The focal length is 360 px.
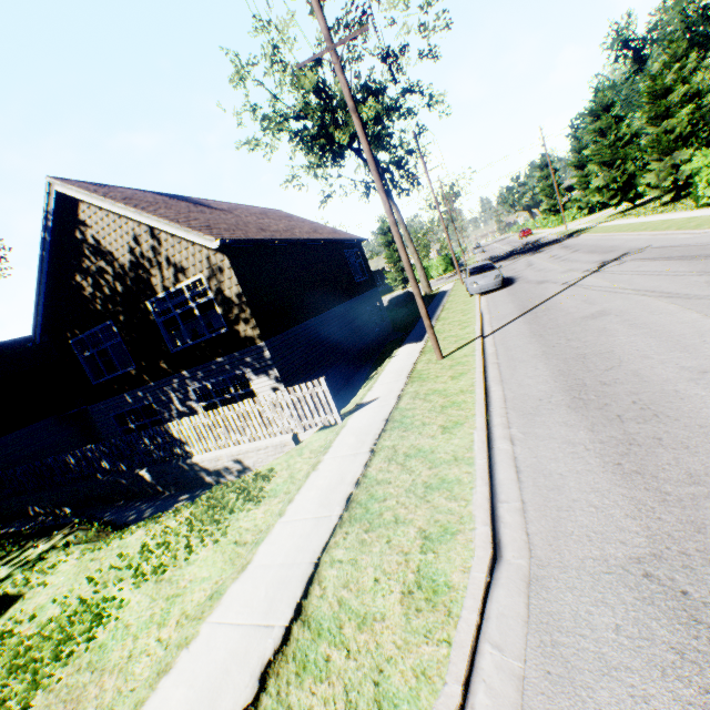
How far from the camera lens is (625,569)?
10.1 ft

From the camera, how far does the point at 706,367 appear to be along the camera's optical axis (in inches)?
215

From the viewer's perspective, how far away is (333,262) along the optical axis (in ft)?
64.0

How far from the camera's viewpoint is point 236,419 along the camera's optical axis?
10.2 m

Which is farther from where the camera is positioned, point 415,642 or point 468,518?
point 468,518

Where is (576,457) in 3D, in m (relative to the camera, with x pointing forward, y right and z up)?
(4.67, 2.91, -1.35)

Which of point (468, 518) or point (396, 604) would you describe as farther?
point (468, 518)

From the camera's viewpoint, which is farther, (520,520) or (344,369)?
(344,369)

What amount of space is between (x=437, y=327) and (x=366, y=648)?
13.6m

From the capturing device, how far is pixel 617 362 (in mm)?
6703

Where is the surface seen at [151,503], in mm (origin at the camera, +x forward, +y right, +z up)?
(11688, -6702, -4876)

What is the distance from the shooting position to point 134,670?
405cm

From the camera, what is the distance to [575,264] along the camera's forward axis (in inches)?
726

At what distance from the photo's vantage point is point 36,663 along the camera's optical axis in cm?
477

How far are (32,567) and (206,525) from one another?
15.0 feet

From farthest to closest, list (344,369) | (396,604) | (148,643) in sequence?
(344,369) → (148,643) → (396,604)

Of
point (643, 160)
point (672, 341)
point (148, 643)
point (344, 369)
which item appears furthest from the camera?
point (643, 160)

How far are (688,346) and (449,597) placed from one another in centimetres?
626

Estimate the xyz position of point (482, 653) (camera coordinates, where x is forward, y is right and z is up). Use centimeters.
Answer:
(286, 102, -241)

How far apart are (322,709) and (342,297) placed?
17442 mm

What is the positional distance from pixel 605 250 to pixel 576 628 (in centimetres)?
2172

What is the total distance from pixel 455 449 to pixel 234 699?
158 inches

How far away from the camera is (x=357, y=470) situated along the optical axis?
20.6 ft
